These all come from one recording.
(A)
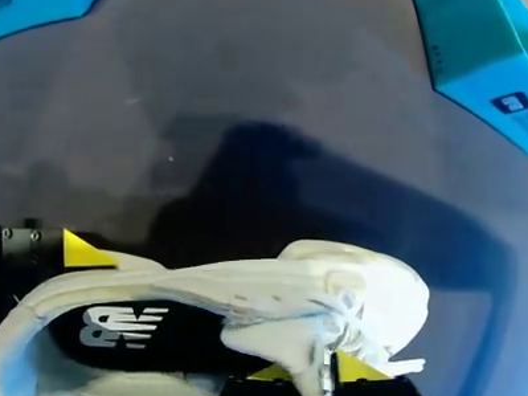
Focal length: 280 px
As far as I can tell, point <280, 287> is 115 mm from the camera.
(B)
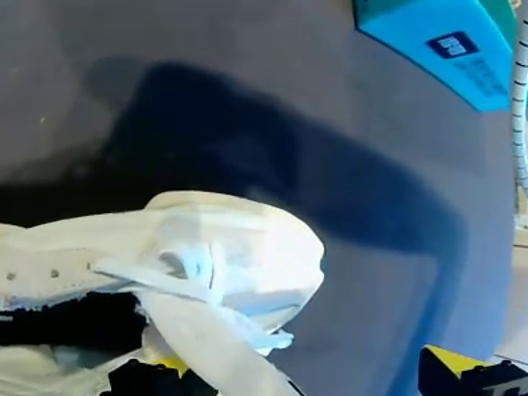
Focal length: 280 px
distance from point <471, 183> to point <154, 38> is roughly 508 mm
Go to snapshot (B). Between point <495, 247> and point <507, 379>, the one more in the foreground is point <507, 379>.
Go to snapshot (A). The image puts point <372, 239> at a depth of 236 mm.
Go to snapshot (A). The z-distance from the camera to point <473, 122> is 320 mm.
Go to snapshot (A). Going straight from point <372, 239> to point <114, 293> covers 210 mm.
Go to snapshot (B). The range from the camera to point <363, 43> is 280 mm.
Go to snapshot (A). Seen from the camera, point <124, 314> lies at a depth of 135 mm.
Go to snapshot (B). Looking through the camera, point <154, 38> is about 183 mm away.
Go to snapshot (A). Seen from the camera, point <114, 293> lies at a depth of 123 mm.
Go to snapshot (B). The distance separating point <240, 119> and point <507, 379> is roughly 222 mm.
